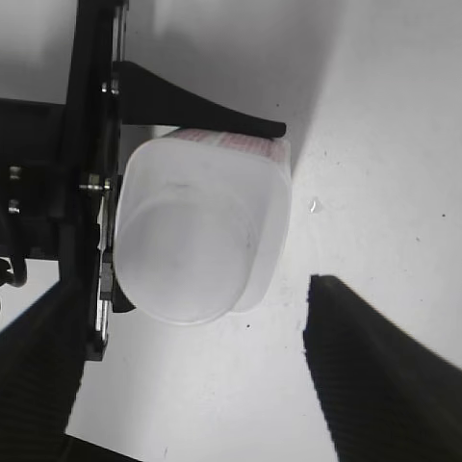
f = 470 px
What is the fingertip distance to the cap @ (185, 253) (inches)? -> 0.7
